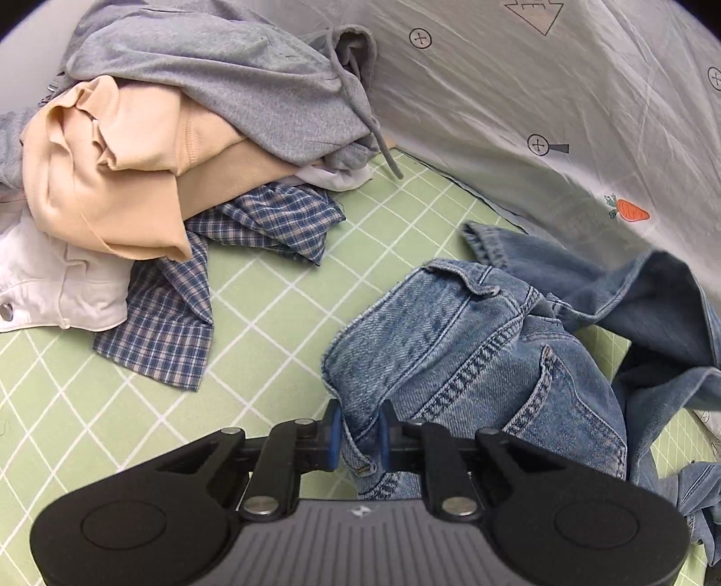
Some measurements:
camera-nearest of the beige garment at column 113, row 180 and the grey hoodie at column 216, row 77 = The beige garment
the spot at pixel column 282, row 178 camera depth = 25 centimetres
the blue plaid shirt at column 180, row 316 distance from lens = 21 centimetres
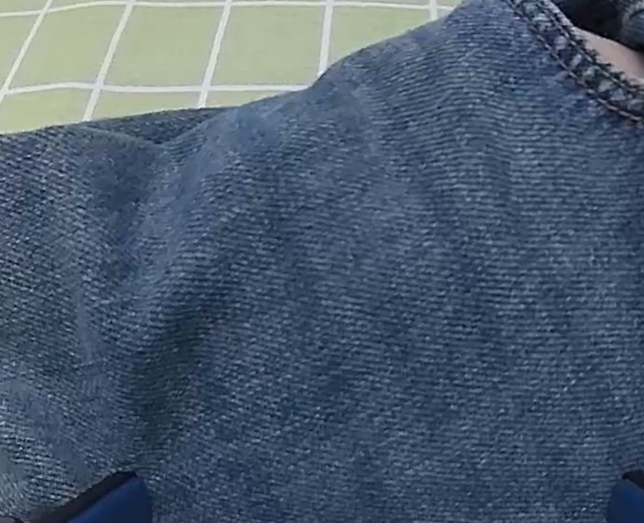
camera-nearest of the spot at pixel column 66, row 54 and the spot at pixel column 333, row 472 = The spot at pixel column 333, row 472
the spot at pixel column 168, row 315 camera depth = 13 centimetres
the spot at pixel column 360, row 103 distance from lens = 14 centimetres
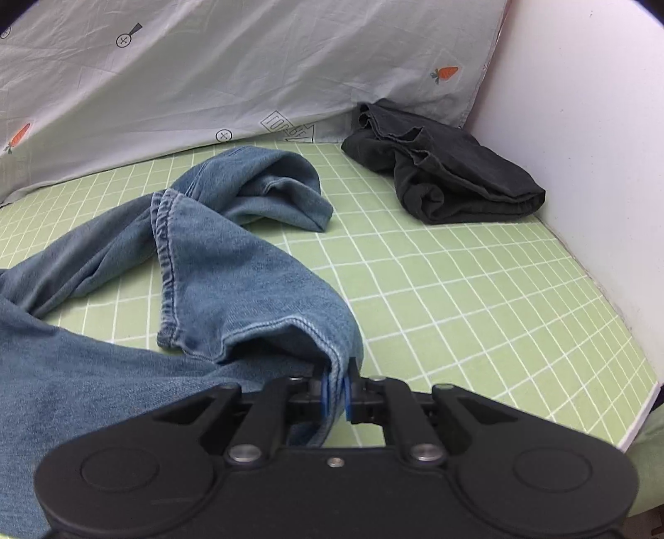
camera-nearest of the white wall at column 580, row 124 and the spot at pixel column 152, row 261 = The spot at pixel column 152, row 261
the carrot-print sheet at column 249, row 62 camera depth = 41 centimetres
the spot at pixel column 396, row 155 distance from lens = 41 centimetres
